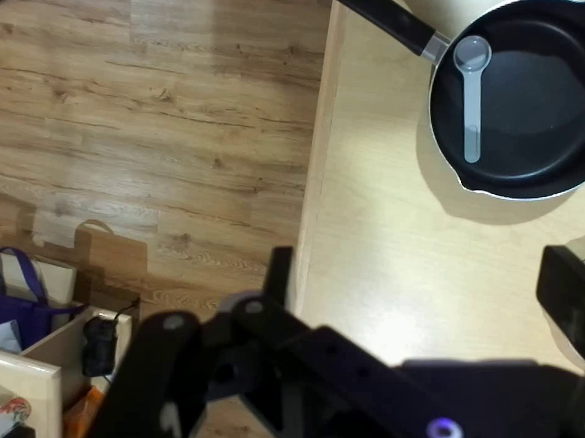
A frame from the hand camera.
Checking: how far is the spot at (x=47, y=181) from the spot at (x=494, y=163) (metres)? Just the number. 1.622
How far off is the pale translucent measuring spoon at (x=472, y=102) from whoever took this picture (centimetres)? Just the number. 52.5
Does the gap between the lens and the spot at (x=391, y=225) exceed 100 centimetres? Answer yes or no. no
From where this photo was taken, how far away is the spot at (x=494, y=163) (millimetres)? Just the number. 538
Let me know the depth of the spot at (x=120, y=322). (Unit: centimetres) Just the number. 158.6
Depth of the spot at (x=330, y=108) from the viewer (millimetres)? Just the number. 582
